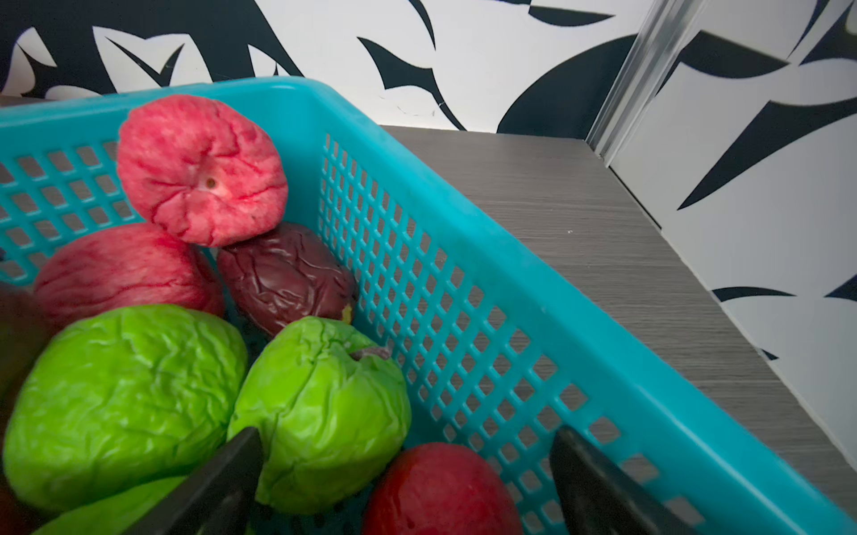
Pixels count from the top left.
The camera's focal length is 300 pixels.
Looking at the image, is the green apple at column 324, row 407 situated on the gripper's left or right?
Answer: Left
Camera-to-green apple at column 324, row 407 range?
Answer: 89mm
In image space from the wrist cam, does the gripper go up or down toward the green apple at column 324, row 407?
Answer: Up
